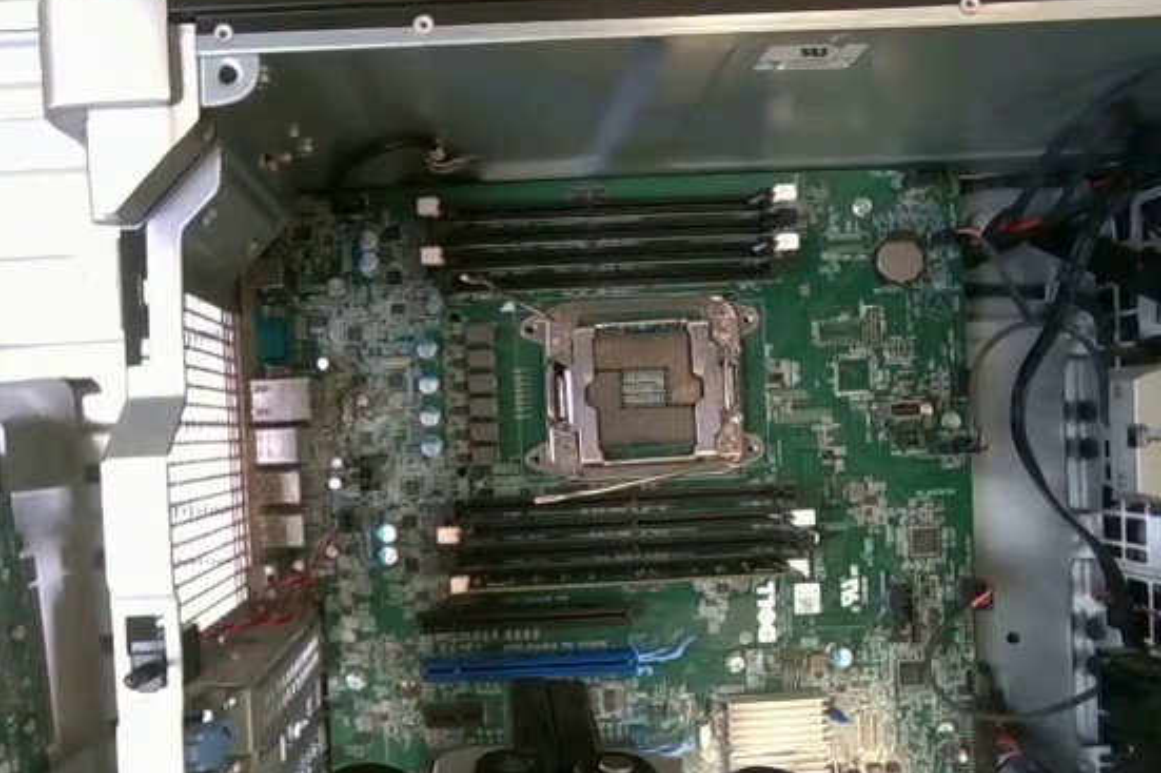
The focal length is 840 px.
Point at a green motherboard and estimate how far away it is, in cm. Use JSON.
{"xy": [761, 588], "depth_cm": 36.0}
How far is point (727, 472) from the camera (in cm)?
35.7
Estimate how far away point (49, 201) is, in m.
0.374
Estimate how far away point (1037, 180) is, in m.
0.315
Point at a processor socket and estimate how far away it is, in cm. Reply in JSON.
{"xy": [643, 371], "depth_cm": 35.4}
